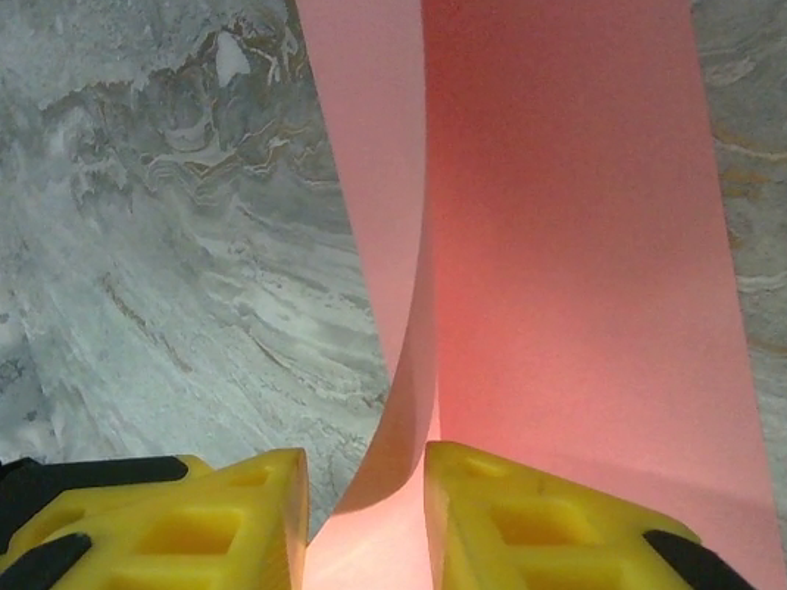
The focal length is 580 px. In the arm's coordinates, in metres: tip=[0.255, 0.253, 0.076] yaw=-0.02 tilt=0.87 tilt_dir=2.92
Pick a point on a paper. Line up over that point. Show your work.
Paper: at (559, 314)
Spot straight below the gripper: (565, 357)
Error right in the image ≈ -0.002 m
Error up in the image ≈ 0.010 m
Image right, in the arm's axes = (cos(yaw), sin(yaw)) = (cos(-0.02), sin(-0.02)) = (1.000, -0.020)
Image up, in the arm's axes = (-sin(yaw), cos(yaw)) = (0.020, 1.000)
Move = error right × image right + error up × image up = -0.002 × (1.000, -0.020) + 0.010 × (0.020, 1.000) = (-0.002, 0.010) m
Goal = tip + move = (0.255, 0.253) + (-0.002, 0.010) = (0.253, 0.263) m
Distance to move = √((-0.002)² + 0.010²) = 0.010 m
Lined up before the move (within 0.02 m)? 0.010 < 0.02, so yes
